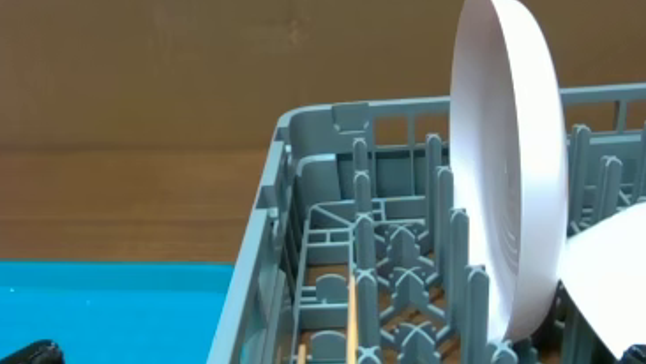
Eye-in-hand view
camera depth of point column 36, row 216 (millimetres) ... 559
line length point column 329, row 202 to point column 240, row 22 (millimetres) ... 233
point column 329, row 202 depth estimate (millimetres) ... 481
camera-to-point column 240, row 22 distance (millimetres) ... 593
